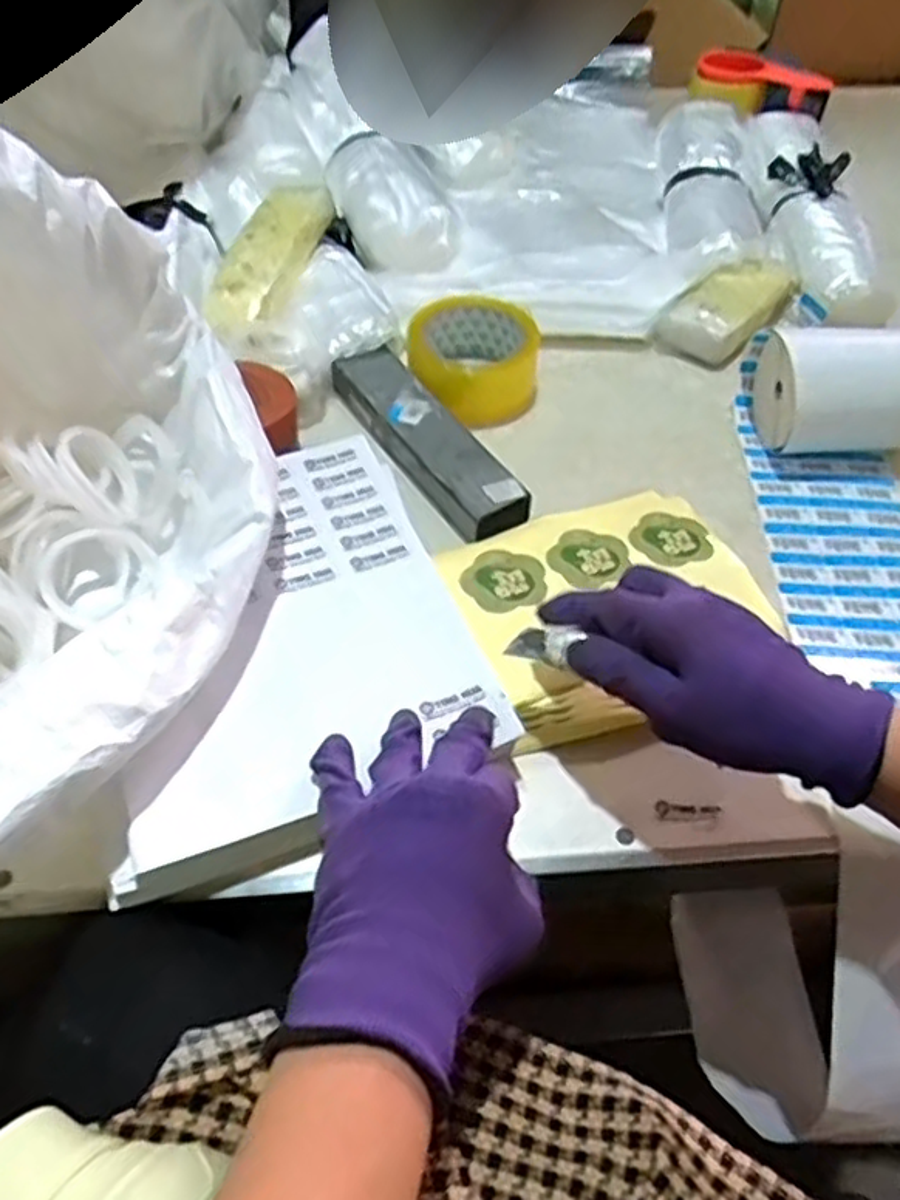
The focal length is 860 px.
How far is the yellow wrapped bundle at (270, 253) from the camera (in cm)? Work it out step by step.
Opposite edges: (313, 186), (221, 339)
Real size ≈ 14.6 cm
Size in the image = √((313 − 221)² + (339 − 186)²) = 179 px
Distance from the camera = focal length × real size / size in the image = 860 × 14.6 / 179 = 70.1 cm
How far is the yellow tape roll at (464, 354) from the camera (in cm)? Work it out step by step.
Opposite edges: (405, 344), (540, 344)
Real size ≈ 10.7 cm
Size in the image = 540 − 405 = 135 px
Distance from the camera = focal length × real size / size in the image = 860 × 10.7 / 135 = 68.2 cm
